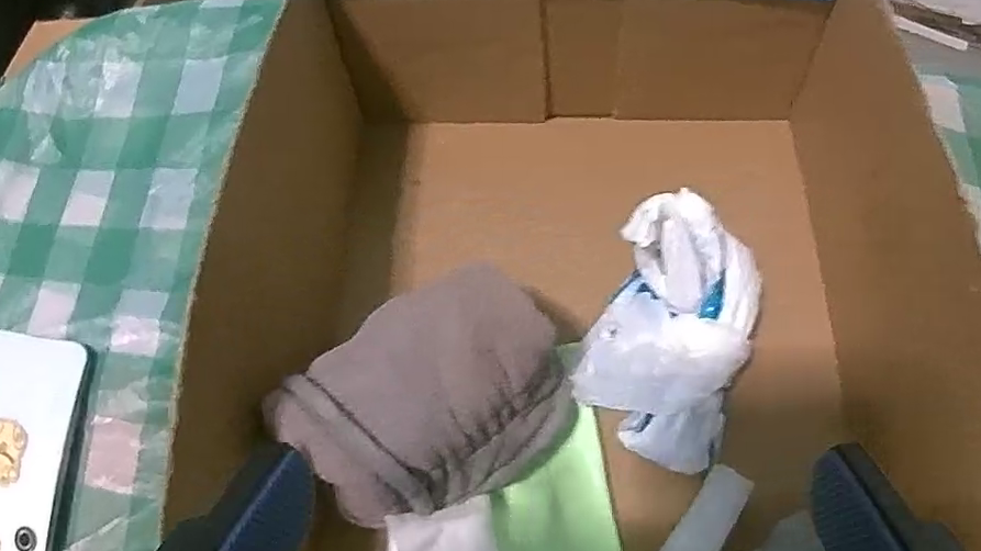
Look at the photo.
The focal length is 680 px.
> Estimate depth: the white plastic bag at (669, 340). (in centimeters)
24.0 centimeters
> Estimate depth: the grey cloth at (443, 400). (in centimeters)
20.2 centimeters
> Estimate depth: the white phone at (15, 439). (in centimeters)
24.1 centimeters
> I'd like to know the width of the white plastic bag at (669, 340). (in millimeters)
56 millimeters
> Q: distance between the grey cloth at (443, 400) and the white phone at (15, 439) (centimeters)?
23.5 centimeters
